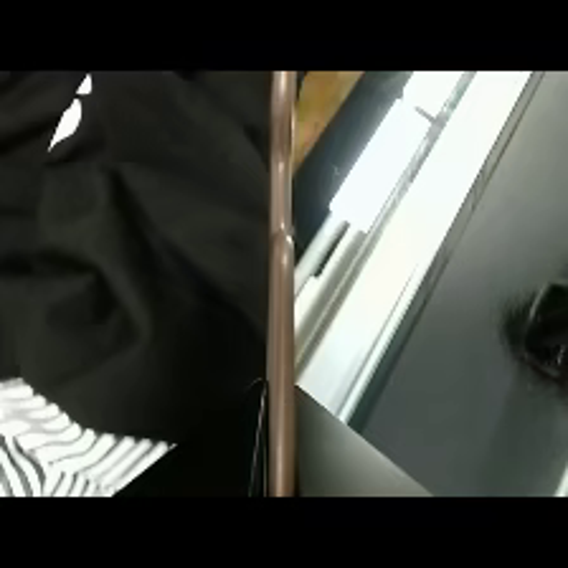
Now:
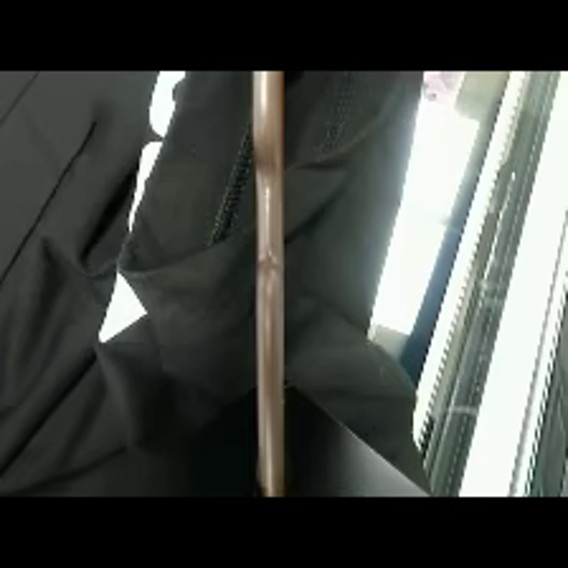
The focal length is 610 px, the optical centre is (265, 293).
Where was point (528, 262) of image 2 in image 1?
[470, 85]
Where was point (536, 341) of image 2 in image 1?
[460, 148]
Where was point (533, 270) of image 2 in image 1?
[473, 92]
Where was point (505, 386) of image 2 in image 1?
[424, 177]
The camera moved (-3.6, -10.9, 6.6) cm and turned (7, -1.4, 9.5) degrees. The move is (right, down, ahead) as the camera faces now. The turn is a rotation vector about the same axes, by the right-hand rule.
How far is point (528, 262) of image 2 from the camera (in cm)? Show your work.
Same point in image 1: (470, 85)
Lens distortion: small
With the camera's turn undone = (470, 85) rotated by (-7, 1.4, -9.5) degrees = (449, 133)
Shift in y = 133 - 262 = -129 px
Pixels from centre = 133 - 293 = -160 px
Depth = (focal length × move down - pixels from centre × move ahead) / shift = (610 × (-10.9) - (-160) × 6.6) / (-129) = (-6649 - (-1056)) / (-129) = -5593 / (-129) = 43.4 cm
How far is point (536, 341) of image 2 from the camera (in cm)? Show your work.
Same point in image 1: (460, 148)
Lens distortion: small
With the camera's turn undone = (460, 148) rotated by (-7, 1.4, -9.5) degrees = (451, 193)
Shift in y = 193 - 341 = -148 px
Pixels from centre = 193 - 293 = -100 px
Depth = (focal length × move down - pixels from centre × move ahead) / shift = (610 × (-10.9) - (-100) × 6.6) / (-148) = (-6649 - (-660)) / (-148) = -5989 / (-148) = 40.5 cm
